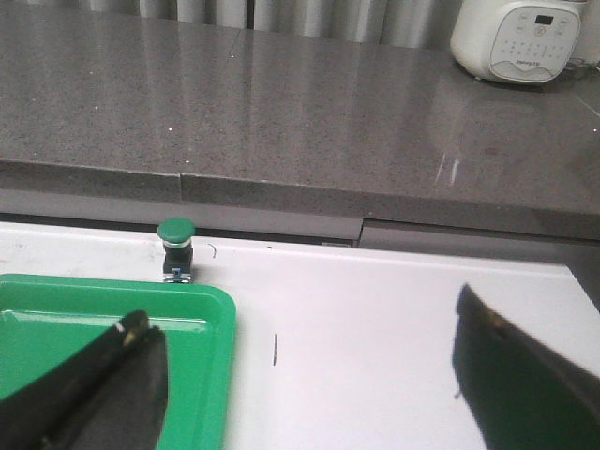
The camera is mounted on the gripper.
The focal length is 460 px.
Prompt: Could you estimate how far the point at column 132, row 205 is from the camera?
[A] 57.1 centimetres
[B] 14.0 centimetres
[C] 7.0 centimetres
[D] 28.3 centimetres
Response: A

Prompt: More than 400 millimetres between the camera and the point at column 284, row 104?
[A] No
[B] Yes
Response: B

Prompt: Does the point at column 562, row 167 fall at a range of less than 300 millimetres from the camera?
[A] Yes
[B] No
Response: B

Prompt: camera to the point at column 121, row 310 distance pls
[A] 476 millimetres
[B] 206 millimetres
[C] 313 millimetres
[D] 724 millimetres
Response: A

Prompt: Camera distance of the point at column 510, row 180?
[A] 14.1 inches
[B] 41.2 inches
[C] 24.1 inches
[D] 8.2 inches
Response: C

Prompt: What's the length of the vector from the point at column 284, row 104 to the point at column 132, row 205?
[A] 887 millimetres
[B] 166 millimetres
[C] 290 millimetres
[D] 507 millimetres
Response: C

